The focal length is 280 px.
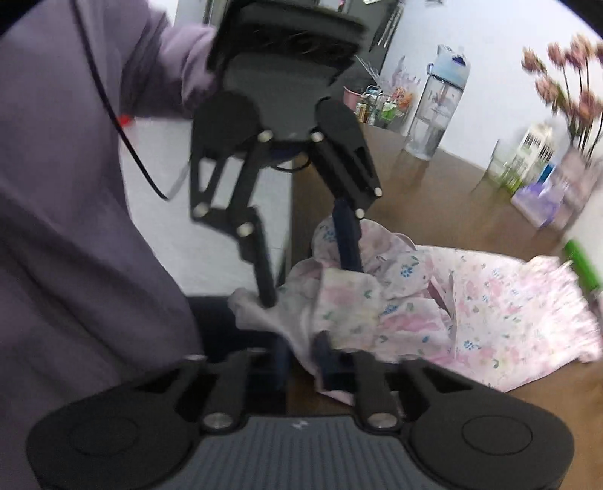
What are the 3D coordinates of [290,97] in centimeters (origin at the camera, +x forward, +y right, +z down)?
(16.7, -0.9, -12.1)

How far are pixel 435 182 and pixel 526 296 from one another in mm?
243

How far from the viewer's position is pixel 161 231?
45.83 inches

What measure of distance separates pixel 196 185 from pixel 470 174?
0.60m

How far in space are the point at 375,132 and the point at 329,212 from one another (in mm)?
360

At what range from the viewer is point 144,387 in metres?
0.07

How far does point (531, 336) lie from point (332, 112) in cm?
29.0

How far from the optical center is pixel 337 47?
0.449 feet

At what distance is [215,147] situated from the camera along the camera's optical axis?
15.3cm

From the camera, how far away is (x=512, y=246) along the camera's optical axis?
0.35m

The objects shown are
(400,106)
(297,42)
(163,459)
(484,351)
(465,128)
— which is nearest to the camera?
(163,459)

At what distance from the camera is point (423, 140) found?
1.509 feet

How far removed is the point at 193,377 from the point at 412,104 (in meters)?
2.10

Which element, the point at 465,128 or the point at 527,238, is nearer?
the point at 527,238

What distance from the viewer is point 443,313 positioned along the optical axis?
0.20 metres

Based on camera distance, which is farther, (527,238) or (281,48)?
(527,238)

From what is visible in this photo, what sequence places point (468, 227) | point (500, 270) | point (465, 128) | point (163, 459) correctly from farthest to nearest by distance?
1. point (465, 128)
2. point (468, 227)
3. point (500, 270)
4. point (163, 459)

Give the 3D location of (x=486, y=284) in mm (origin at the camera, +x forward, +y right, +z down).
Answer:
(250, 193, 13)

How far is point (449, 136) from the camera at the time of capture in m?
1.20

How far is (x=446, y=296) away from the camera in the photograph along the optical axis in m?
0.22

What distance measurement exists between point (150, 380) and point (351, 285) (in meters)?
0.13

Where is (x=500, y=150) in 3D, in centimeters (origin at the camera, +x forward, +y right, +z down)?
(53.2, 50.3, -30.9)

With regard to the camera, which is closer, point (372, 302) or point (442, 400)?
point (442, 400)
